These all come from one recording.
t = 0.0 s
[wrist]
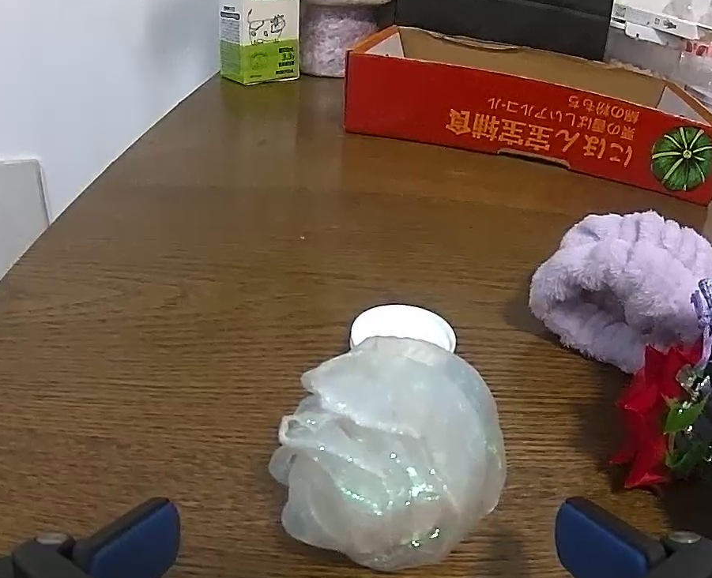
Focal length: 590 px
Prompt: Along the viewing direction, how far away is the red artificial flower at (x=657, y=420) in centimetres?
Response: approx. 17.1 centimetres

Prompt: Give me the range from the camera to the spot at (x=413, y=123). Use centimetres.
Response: approx. 47.0 centimetres

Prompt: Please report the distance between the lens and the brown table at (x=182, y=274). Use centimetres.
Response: approx. 28.7 centimetres

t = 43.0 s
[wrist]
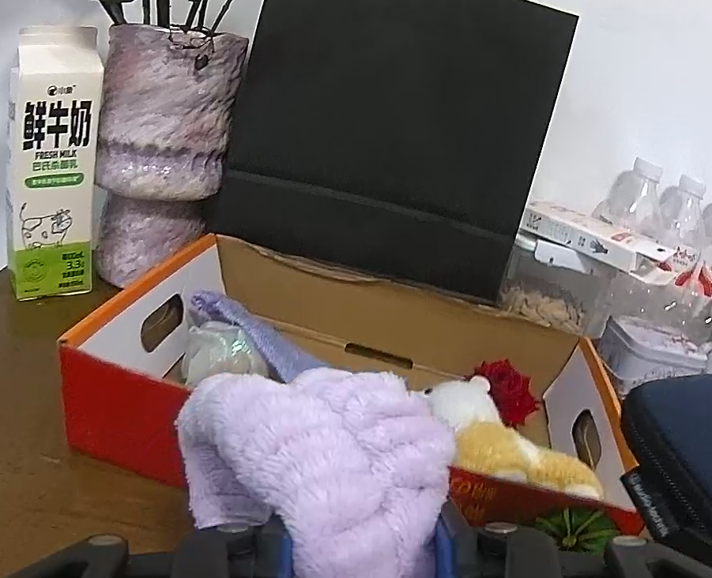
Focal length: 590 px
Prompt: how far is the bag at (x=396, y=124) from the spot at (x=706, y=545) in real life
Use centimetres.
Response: approx. 40.0 centimetres

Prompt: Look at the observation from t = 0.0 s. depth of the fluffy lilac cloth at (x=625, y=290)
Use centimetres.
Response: approx. 21.4 centimetres

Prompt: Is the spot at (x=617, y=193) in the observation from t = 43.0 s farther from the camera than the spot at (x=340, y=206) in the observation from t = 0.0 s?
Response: yep

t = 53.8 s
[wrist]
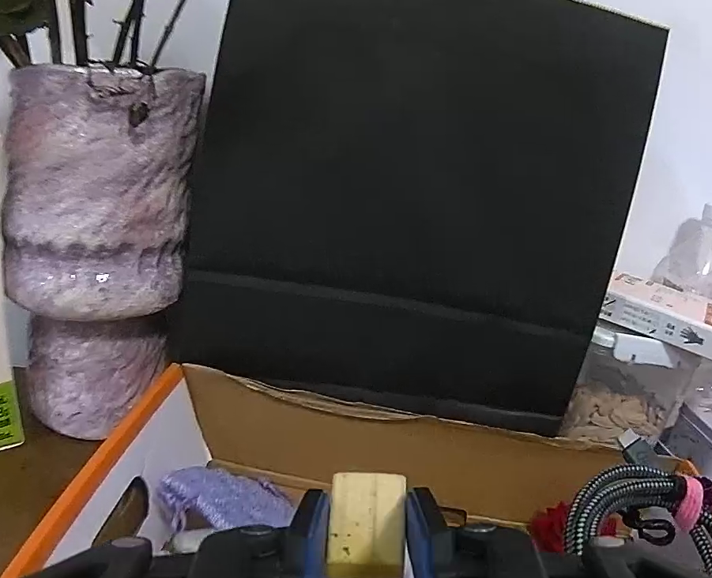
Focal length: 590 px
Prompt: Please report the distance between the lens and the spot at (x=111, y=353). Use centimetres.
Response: approx. 34.6 centimetres

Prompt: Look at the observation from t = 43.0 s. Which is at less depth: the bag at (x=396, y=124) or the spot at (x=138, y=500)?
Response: the spot at (x=138, y=500)

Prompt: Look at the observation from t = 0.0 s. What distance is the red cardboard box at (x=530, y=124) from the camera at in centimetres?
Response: approx. 44.5 centimetres

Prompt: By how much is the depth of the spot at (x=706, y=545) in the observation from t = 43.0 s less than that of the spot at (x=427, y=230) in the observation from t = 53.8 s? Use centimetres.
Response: 20.8 centimetres

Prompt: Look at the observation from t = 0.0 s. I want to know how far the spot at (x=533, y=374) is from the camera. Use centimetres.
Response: approx. 23.7 centimetres

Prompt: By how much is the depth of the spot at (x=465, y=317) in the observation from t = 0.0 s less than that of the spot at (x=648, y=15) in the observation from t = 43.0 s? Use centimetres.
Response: 25.3 centimetres

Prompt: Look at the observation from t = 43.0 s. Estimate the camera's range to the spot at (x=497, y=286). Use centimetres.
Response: approx. 50.8 centimetres

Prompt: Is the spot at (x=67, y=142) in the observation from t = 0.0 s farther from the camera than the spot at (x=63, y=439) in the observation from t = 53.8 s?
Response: yep

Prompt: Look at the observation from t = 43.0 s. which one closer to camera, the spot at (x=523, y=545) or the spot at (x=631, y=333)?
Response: the spot at (x=523, y=545)

